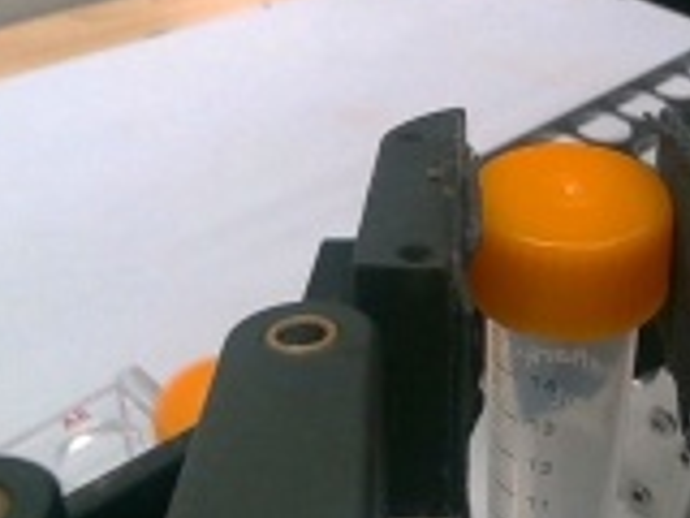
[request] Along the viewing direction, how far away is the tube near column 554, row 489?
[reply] I'd estimate 107 millimetres.
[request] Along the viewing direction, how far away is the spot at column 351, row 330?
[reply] I'd estimate 74 millimetres.
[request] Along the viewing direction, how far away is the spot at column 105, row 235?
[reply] I'd estimate 378 millimetres.
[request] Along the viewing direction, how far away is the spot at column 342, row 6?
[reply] I'd estimate 563 millimetres.
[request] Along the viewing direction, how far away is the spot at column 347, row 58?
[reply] I'd estimate 508 millimetres.
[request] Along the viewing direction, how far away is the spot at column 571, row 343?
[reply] I'd estimate 94 millimetres.
